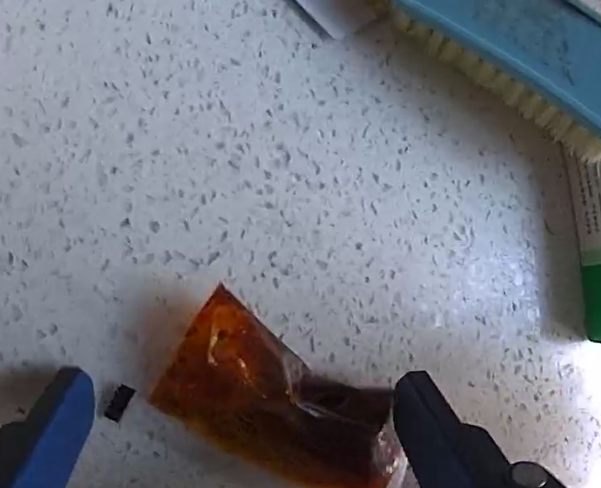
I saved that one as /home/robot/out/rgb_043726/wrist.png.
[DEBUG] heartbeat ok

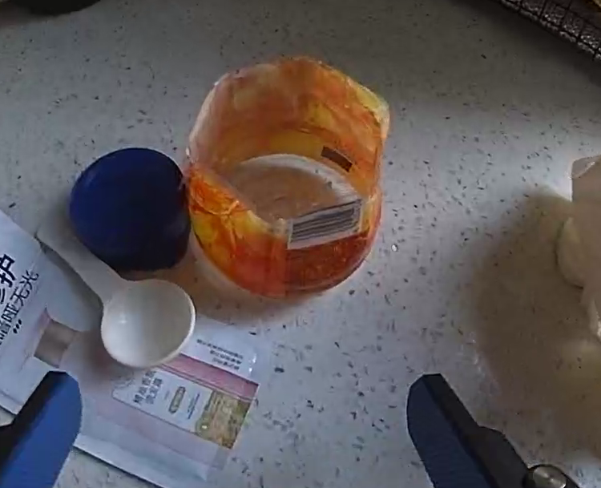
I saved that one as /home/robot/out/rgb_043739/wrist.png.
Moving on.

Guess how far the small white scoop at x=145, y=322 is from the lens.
The camera is 159 mm from the small white scoop at x=145, y=322.

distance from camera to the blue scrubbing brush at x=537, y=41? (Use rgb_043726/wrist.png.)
123 mm from the camera.

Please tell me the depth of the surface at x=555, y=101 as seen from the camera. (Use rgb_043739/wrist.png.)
About 225 mm from the camera.

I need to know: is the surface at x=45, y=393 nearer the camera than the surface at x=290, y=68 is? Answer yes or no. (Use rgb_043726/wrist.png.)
Yes.

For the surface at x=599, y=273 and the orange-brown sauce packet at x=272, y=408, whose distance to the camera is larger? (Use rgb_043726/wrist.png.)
The surface at x=599, y=273.

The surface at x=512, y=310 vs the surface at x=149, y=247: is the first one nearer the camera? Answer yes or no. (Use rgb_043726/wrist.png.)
No.

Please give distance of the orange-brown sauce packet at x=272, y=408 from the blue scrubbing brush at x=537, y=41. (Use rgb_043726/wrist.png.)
About 124 mm apart.

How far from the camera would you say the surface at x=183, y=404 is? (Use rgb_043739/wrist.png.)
It's 150 mm away.

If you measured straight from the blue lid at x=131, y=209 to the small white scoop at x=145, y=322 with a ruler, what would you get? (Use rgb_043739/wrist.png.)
That's roughly 39 mm.

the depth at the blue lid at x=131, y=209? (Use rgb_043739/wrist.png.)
It's roughly 160 mm from the lens.

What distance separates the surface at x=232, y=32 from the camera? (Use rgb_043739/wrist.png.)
The camera is 229 mm from the surface at x=232, y=32.

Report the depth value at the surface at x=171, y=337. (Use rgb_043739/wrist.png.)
Maybe 157 mm.

